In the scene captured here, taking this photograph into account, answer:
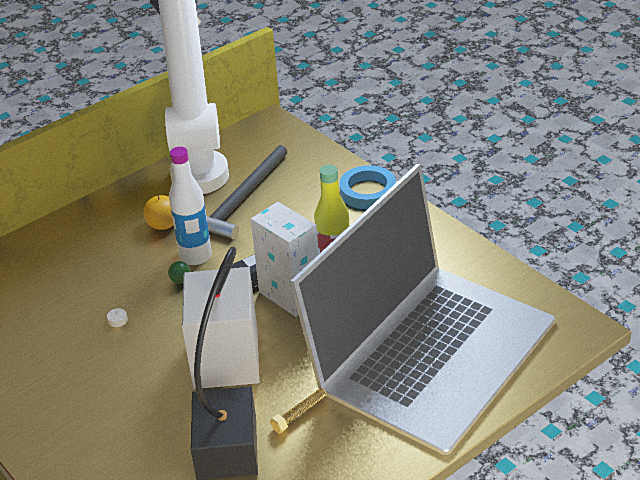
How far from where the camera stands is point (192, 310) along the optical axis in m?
1.791

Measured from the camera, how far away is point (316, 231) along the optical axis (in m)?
1.911

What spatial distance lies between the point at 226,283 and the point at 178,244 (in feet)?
0.909

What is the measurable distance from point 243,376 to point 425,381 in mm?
290

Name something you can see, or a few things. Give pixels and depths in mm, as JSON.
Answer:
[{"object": "bolt", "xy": [296, 411], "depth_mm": 1787}]

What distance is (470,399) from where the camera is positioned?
1.793 m

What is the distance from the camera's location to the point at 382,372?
1.848 meters

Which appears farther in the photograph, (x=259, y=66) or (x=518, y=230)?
(x=518, y=230)

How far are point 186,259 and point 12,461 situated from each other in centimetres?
50.2

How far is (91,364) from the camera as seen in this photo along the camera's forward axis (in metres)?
1.916

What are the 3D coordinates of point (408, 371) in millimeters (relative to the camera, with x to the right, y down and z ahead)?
(141, 210, 1845)

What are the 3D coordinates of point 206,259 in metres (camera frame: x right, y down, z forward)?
(-0.207, 0.036, 2.102)

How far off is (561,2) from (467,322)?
8.789ft

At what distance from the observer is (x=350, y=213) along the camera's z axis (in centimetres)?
218.9

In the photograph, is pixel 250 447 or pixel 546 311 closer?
pixel 250 447

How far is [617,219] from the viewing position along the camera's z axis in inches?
130.41

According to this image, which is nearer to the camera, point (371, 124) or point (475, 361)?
point (475, 361)

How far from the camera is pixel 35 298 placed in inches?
80.78
